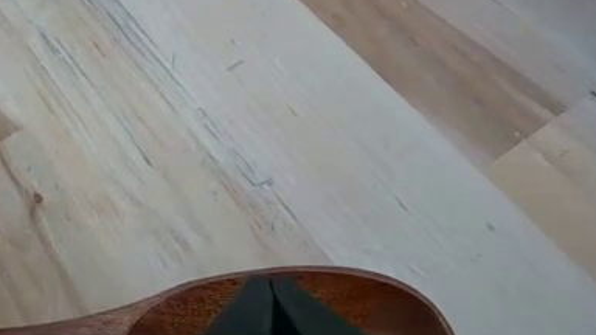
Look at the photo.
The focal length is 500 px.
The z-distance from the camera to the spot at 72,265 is 5 inches.
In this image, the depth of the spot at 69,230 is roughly 5 inches.
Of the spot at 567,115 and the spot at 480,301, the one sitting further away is the spot at 567,115.
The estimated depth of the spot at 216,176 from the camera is 5 inches.
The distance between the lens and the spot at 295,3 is 6 inches.
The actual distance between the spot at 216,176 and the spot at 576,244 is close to 3 inches.
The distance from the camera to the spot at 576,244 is 5 inches.
